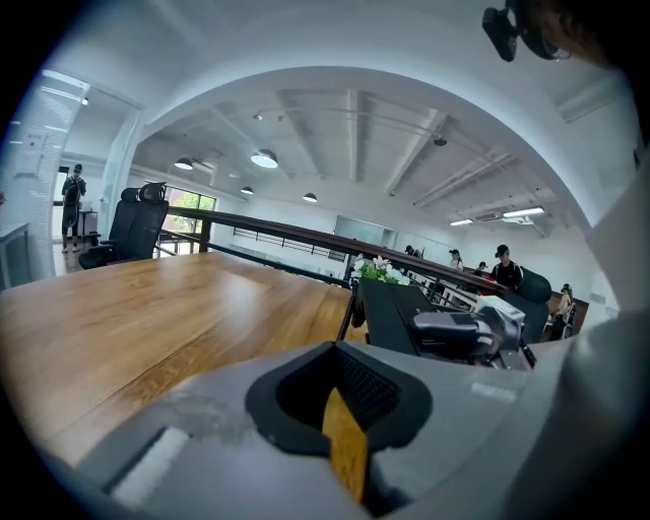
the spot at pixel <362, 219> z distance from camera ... 4.93 metres
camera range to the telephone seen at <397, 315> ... 0.20 metres
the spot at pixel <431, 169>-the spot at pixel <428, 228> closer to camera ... the spot at pixel <431, 169>
